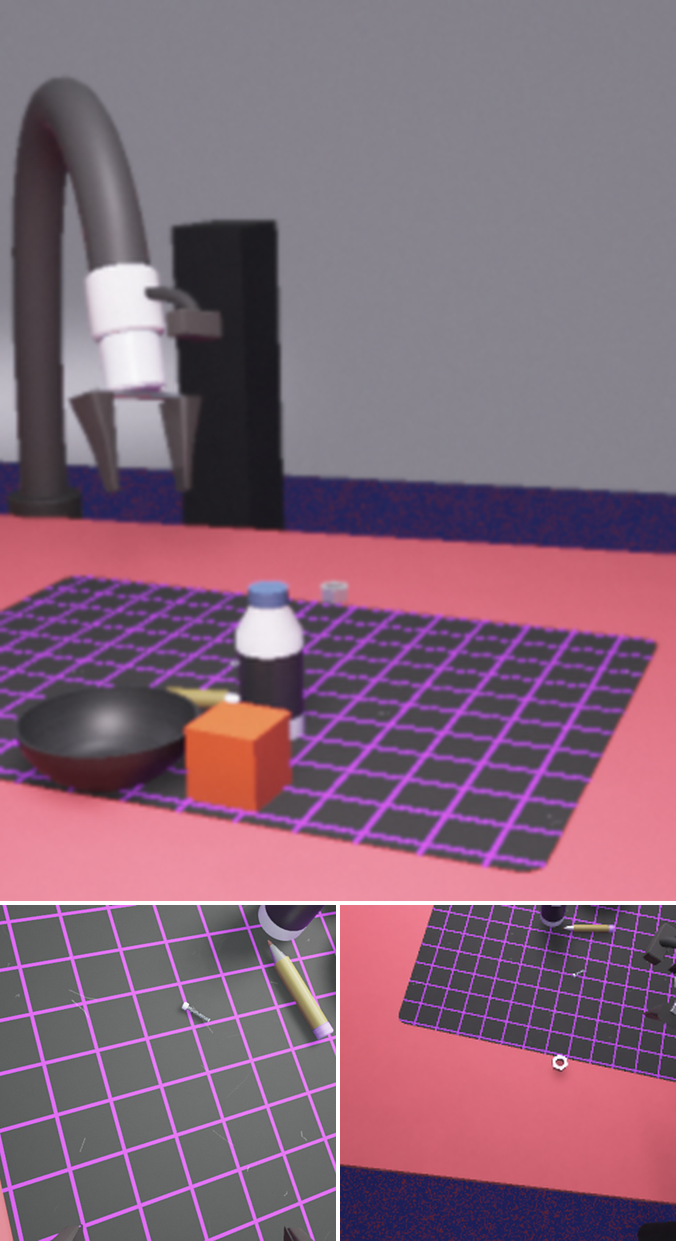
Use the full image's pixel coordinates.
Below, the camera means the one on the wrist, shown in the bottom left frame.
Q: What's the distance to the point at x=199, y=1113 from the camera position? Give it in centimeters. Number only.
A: 26.7
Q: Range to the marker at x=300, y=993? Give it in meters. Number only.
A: 0.288
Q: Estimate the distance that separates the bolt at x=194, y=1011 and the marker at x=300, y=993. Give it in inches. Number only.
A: 3.9
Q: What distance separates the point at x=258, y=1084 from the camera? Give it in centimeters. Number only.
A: 27.9
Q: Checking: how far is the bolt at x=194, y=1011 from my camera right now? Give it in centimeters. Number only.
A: 28.0
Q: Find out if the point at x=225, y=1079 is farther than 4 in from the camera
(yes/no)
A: yes
